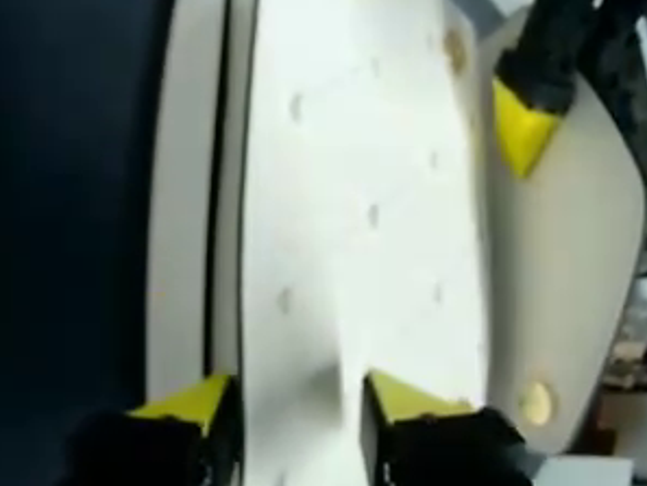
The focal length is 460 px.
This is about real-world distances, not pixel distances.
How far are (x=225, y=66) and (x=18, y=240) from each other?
87 mm

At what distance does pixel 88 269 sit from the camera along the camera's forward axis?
0.398 feet

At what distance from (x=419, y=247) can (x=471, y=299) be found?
4.4 centimetres

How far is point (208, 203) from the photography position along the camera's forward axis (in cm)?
14.1

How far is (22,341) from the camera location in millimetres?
105

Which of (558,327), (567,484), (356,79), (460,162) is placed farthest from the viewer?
(567,484)

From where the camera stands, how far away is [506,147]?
0.183 m

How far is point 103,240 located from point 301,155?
0.063 m

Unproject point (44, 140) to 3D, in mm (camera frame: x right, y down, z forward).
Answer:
(-78, -27, 110)

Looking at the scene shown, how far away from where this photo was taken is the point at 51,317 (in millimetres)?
112

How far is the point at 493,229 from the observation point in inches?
7.86

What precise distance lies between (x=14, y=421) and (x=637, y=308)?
14.088ft

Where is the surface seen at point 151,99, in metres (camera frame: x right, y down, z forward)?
(-0.056, -0.046, 0.137)

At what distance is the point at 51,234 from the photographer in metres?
0.112

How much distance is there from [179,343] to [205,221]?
3.8 centimetres

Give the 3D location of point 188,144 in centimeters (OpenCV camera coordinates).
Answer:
(-4.2, -3.0, 13.9)

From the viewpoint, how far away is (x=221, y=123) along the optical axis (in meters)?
0.145

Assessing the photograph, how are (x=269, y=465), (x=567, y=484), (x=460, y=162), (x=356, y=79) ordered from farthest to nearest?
(x=567, y=484) → (x=460, y=162) → (x=356, y=79) → (x=269, y=465)

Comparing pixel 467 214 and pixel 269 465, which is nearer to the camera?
pixel 269 465

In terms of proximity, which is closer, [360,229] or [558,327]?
[360,229]

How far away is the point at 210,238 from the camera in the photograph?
142 mm

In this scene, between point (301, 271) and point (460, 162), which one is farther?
point (460, 162)

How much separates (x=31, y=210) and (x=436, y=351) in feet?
0.463
